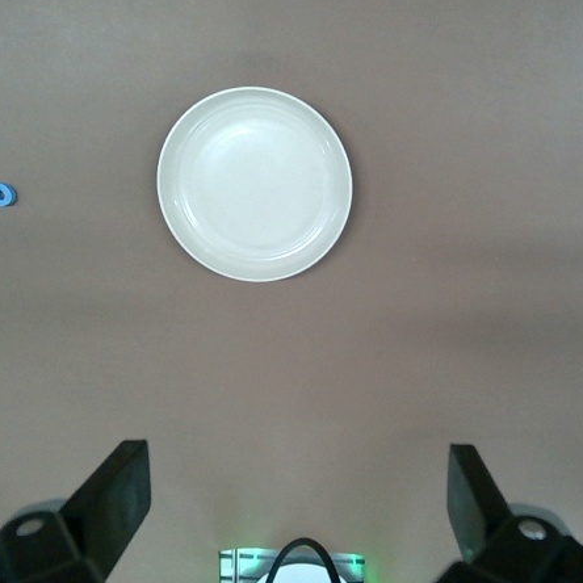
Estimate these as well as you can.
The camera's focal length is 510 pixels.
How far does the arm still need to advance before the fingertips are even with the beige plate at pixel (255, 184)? About 0.388 metres
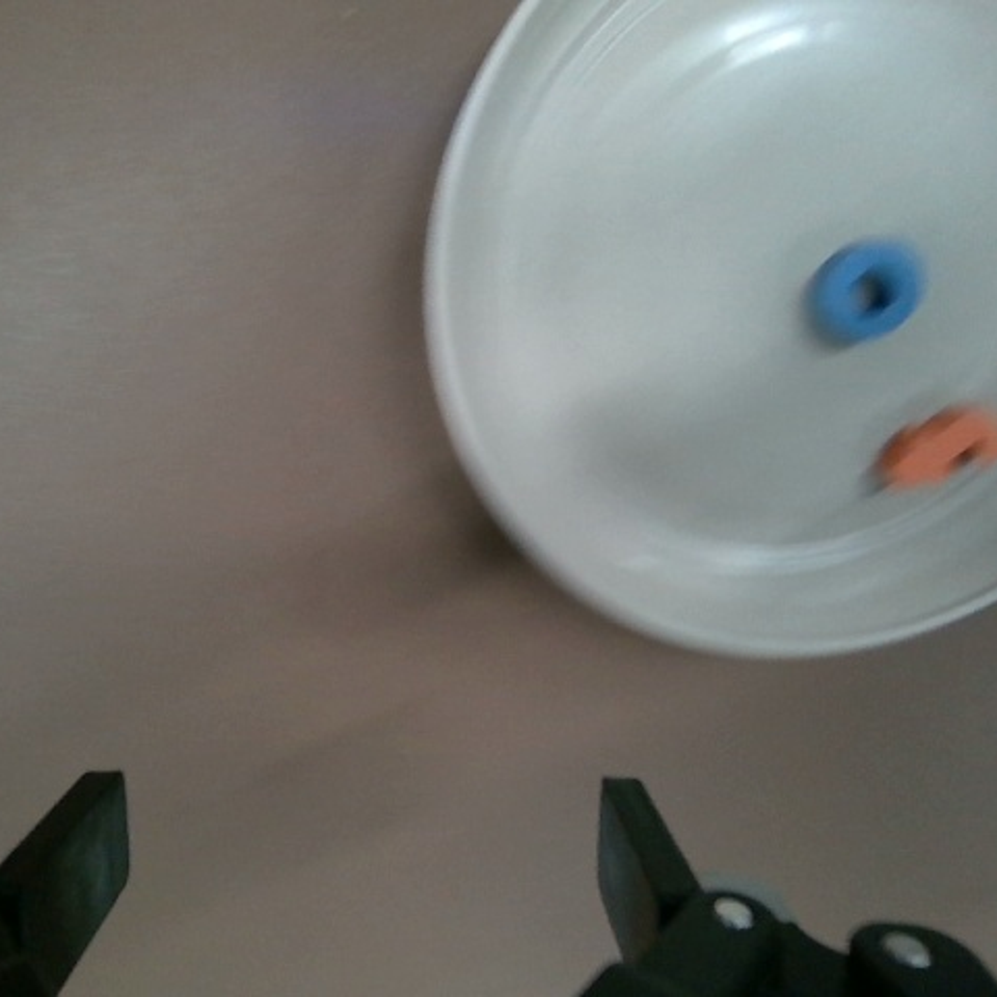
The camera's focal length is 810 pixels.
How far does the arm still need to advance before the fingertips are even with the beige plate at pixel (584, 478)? About 0.067 metres
